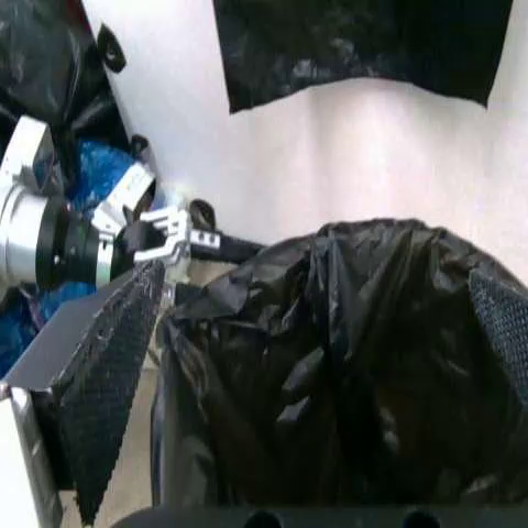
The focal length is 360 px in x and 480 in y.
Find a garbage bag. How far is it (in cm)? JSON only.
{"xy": [284, 46], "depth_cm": 40.3}
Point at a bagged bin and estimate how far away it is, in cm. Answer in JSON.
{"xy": [337, 373], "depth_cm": 32.9}
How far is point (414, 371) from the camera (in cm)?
32.0
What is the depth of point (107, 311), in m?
0.088
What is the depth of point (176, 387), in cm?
23.8
